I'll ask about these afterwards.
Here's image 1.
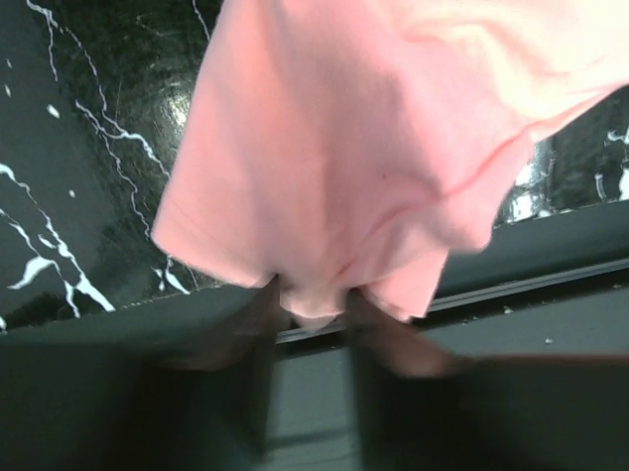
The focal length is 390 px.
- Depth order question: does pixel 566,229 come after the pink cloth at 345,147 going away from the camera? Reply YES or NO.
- YES
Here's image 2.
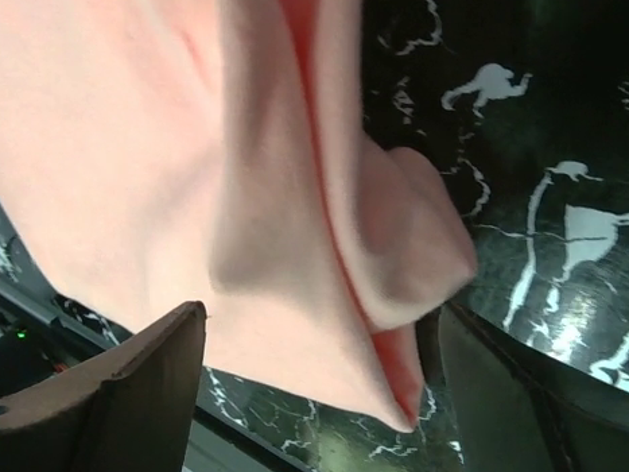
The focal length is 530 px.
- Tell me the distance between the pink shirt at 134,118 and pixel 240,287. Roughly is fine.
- 64 mm
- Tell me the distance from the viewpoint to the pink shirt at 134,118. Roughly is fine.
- 169 mm
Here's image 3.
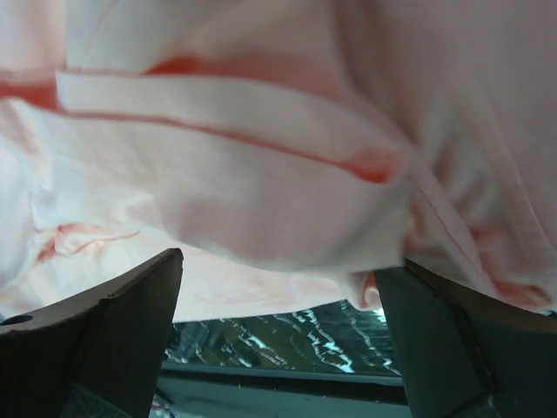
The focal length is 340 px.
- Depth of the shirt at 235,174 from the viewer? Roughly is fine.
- 125 mm
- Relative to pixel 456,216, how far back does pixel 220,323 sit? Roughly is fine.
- 150 mm
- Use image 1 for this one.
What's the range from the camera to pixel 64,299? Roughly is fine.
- 164 mm
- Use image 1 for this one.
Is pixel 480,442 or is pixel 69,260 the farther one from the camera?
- Pixel 69,260
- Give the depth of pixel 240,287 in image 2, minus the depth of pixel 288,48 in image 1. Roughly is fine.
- 44 mm
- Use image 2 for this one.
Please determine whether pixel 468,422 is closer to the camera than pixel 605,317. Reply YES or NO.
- YES
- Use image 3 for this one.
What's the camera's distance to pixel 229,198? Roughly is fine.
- 131 mm
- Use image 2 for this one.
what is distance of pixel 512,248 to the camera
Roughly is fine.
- 157 mm
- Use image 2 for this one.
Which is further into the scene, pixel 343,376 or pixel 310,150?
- Pixel 343,376
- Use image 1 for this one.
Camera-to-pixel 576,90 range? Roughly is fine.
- 129 mm
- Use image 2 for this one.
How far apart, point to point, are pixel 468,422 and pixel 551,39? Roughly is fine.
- 89 mm
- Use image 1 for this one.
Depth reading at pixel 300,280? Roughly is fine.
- 139 mm
